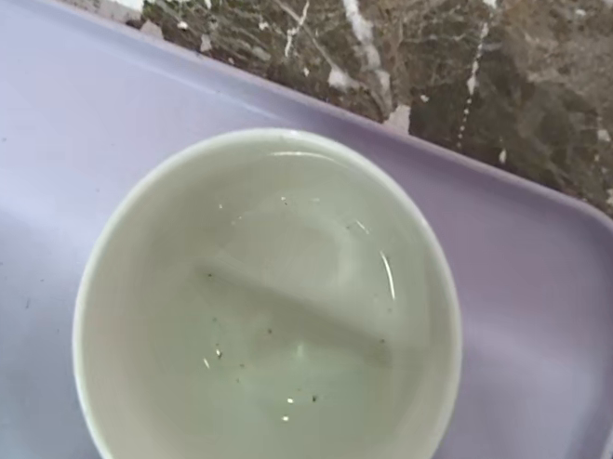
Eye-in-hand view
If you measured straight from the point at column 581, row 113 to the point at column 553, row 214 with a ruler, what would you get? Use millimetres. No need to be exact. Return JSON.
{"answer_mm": 36}
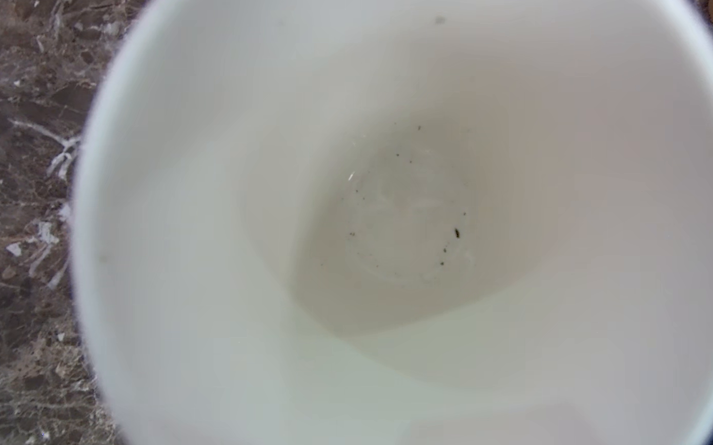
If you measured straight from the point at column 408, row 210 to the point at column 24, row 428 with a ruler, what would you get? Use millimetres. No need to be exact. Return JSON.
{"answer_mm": 310}
